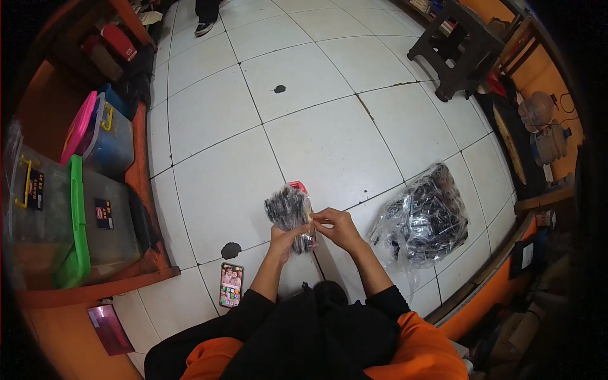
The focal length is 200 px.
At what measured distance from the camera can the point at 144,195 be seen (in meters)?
0.545

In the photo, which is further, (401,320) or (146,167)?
(146,167)

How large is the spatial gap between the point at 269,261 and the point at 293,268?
0.644 feet

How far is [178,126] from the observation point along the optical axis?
0.710m

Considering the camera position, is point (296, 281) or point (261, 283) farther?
point (296, 281)

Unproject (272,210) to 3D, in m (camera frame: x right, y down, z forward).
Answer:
(-0.045, 0.050, 0.451)

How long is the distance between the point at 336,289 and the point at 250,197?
0.403 meters

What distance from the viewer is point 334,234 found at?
1.370 ft

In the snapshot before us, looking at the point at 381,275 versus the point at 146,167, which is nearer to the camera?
the point at 381,275

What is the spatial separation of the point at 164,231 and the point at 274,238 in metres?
0.480

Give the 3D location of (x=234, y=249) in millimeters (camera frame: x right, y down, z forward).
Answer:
(-187, 198, 599)

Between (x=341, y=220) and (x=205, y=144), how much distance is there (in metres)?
0.570

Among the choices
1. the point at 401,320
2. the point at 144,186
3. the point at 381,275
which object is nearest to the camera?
the point at 401,320

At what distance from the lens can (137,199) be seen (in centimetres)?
50.8

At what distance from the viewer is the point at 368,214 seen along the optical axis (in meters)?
0.606

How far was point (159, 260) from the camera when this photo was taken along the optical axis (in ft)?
1.652

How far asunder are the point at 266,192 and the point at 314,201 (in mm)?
157

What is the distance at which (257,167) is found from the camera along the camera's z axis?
2.148 ft

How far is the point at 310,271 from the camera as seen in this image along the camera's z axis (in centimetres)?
57.6

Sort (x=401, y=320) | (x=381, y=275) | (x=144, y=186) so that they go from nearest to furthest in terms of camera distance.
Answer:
(x=401, y=320) < (x=381, y=275) < (x=144, y=186)

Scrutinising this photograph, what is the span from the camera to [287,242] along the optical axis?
0.445 metres

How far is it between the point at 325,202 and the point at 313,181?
0.078m

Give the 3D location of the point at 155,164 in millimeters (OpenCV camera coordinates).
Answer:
(-581, -106, 681)
